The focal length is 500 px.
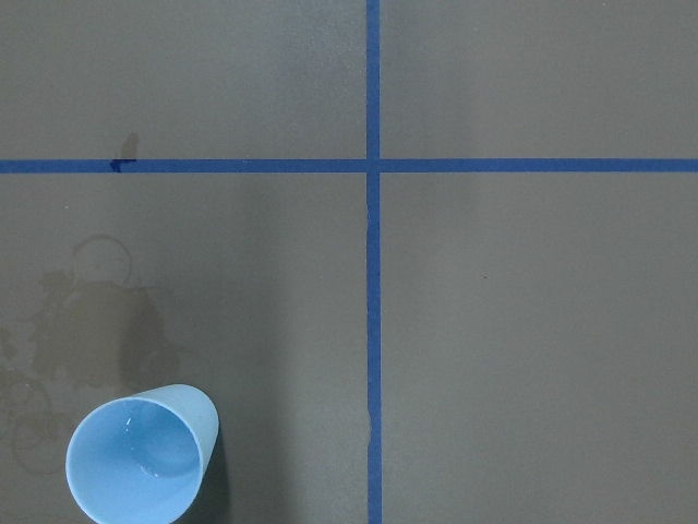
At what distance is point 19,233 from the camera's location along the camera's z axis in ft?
1.200

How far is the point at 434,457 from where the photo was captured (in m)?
0.369

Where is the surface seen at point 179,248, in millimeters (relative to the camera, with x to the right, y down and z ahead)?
(-124, -9, 368)

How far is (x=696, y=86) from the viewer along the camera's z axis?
0.378 m

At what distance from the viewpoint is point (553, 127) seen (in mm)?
376

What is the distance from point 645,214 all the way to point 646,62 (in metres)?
0.115

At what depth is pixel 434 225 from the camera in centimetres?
37.3

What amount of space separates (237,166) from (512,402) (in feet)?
0.875

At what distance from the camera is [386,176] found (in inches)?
14.67

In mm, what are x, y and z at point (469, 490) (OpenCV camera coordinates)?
(88, 169, 369)

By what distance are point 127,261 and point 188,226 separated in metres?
0.051

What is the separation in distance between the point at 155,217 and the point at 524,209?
0.272 metres

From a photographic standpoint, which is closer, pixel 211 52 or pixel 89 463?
pixel 89 463

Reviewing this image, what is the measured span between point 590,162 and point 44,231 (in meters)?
0.406

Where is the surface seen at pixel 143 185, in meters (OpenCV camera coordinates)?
(-0.151, -0.055, 0.368)

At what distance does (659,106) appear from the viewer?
1.239ft

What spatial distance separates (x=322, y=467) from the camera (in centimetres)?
36.8

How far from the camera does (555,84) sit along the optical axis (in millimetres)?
376

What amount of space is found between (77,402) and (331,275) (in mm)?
206

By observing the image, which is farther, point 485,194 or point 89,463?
point 485,194
